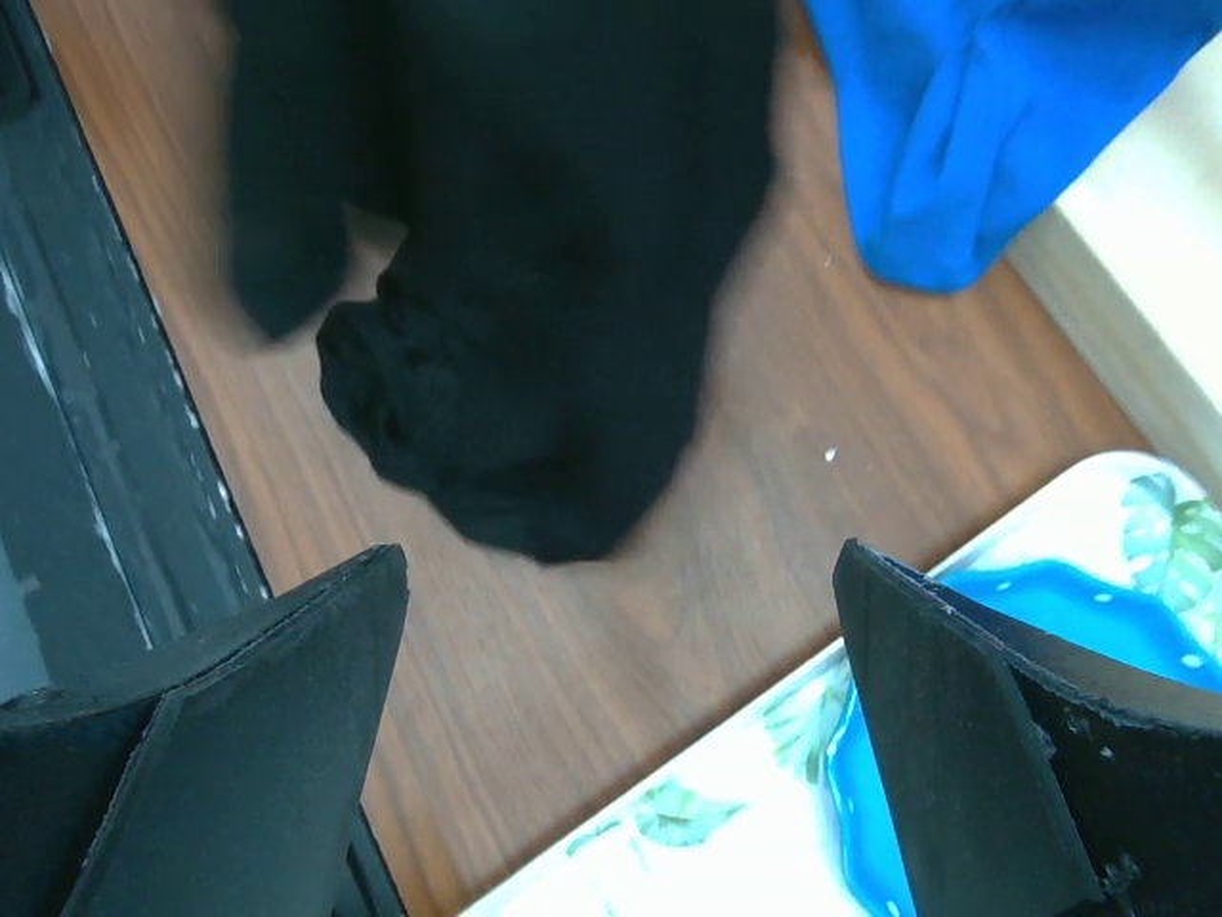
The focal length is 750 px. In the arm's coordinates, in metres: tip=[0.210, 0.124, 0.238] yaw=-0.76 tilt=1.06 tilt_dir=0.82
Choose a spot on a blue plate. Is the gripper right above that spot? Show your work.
Blue plate: at (1127, 625)
Where the gripper would land: (631, 589)
Offset right in the image ≈ 0.231 m
Offset up in the image ≈ -0.018 m
Image right, in the arm's axes = (cos(yaw), sin(yaw)) = (cos(-0.76), sin(-0.76)) = (0.725, -0.689)
Image up, in the arm's axes = (-sin(yaw), cos(yaw)) = (0.689, 0.725)
Move = offset right · image right + offset up · image up = 0.231 · (0.725, -0.689) + (-0.018) · (0.689, 0.725) = (0.155, -0.172) m
Goal = tip + move = (0.210, 0.124) + (0.155, -0.172) = (0.365, -0.048) m
Length of the move = √(0.155² + (-0.172)²) = 0.232 m
Lined up (within 0.02 m)? 0.232 ≥ 0.02, so no
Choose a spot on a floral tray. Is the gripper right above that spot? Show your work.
Floral tray: at (728, 831)
Where the gripper would land: (631, 589)
Offset right in the image ≈ 0.045 m
Offset up in the image ≈ -0.113 m
Image right, in the arm's axes = (cos(yaw), sin(yaw)) = (cos(-0.76), sin(-0.76)) = (0.725, -0.689)
Image up, in the arm's axes = (-sin(yaw), cos(yaw)) = (0.689, 0.725)
Move = offset right · image right + offset up · image up = 0.045 · (0.725, -0.689) + (-0.113) · (0.689, 0.725) = (-0.045, -0.113) m
Goal = tip + move = (0.210, 0.124) + (-0.045, -0.113) = (0.165, 0.011) m
Length of the move = √((-0.045)² + (-0.113)²) = 0.122 m
Lined up (within 0.02 m)? 0.122 ≥ 0.02, so no
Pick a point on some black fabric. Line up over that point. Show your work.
Black fabric: at (541, 400)
Where the gripper would land: (631, 589)
Offset right in the image ≈ -0.042 m
Offset up in the image ≈ 0.088 m
Image right, in the arm's axes = (cos(yaw), sin(yaw)) = (cos(-0.76), sin(-0.76)) = (0.725, -0.689)
Image up, in the arm's axes = (-sin(yaw), cos(yaw)) = (0.689, 0.725)
Move = offset right · image right + offset up · image up = -0.042 · (0.725, -0.689) + 0.088 · (0.689, 0.725) = (0.030, 0.093) m
Goal = tip + move = (0.210, 0.124) + (0.030, 0.093) = (0.240, 0.217) m
Length of the move = √(0.030² + 0.093²) = 0.098 m
Already lined up (within 0.02 m)? 0.098 ≥ 0.02, so no
